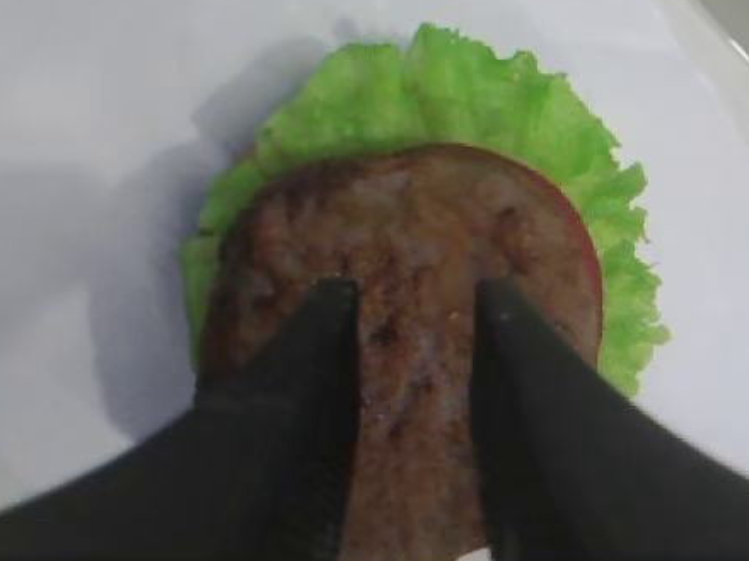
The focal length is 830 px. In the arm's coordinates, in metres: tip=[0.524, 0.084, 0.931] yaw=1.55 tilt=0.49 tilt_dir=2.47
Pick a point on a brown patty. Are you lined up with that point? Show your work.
Brown patty: at (412, 300)
Where the gripper would land: (311, 275)
Offset right in the picture ≈ 0.011 m
Offset up in the picture ≈ 0.000 m
Picture right, in the arm's axes = (cos(yaw), sin(yaw)) = (cos(1.55), sin(1.55)) = (0.021, 1.000)
Picture up, in the arm's axes = (-sin(yaw), cos(yaw)) = (-1.000, 0.021)
Move = offset right × picture right + offset up × picture up = 0.011 × (0.021, 1.000) + 0.000 × (-1.000, 0.021) = (0.000, 0.011) m
Goal = tip + move = (0.524, 0.084) + (0.000, 0.011) = (0.524, 0.095) m
Length of the move = √(0.000² + 0.011²) = 0.011 m
Lined up (within 0.02 m)? 0.011 < 0.02, so yes
